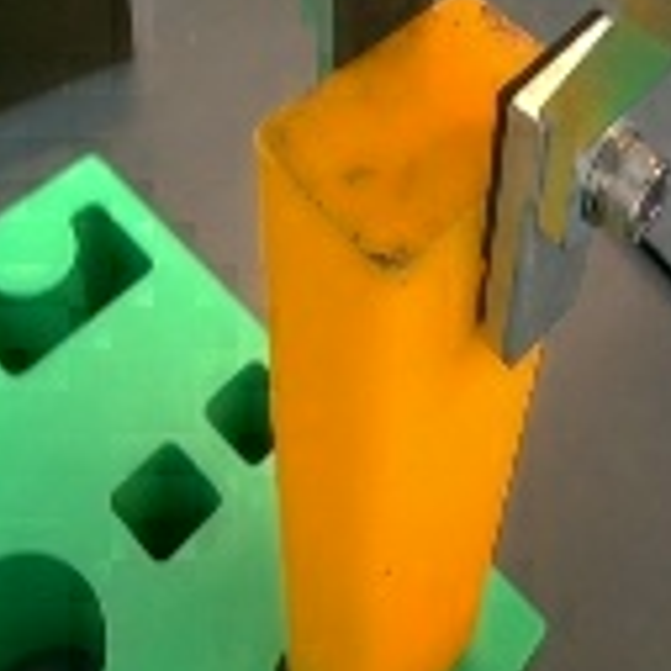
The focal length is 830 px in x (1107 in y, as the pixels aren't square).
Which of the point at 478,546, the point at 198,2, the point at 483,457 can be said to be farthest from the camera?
the point at 198,2

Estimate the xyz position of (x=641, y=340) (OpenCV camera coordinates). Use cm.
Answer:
(14.6, 0.2, 38.4)

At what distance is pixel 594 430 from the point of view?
356mm

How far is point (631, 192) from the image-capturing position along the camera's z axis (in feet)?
0.358

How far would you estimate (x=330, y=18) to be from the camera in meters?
0.133

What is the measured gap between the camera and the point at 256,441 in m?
0.322

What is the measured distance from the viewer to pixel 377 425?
0.465 feet

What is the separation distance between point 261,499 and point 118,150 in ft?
0.679

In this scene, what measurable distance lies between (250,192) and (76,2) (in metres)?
0.114

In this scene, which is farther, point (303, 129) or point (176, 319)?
point (176, 319)

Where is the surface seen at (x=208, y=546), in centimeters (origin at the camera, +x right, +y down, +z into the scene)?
(-3.9, 5.0, 26.1)

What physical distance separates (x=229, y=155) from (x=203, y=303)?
0.131 m

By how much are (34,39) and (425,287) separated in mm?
355

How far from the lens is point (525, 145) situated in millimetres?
114

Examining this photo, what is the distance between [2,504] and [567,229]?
208 mm

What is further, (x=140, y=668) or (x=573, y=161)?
(x=140, y=668)

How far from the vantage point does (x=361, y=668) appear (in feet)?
0.628

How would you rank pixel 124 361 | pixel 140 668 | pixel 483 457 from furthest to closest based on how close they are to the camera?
pixel 124 361 > pixel 140 668 > pixel 483 457

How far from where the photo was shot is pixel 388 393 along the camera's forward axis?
13.7 cm

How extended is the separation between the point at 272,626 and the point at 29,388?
10.6 cm

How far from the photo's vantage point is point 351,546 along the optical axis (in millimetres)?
165

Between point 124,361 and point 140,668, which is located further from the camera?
point 124,361

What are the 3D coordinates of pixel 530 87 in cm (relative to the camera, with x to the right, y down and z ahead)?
(2.7, -2.6, 11.5)
